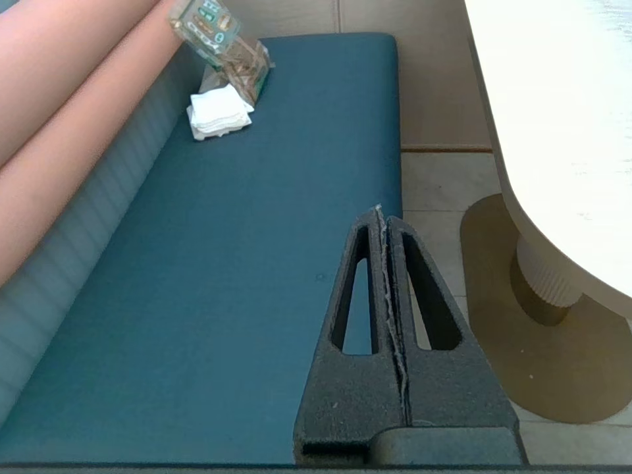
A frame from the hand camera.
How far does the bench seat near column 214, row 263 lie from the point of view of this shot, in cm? approx. 75.2 centimeters
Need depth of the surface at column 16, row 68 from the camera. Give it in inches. approx. 23.1 inches
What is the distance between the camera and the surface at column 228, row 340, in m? approx. 0.643 meters
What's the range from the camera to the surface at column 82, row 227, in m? approx. 0.787 meters
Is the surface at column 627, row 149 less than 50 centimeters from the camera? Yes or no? yes
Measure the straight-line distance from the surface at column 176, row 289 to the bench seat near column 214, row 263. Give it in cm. approx. 7.7 centimeters
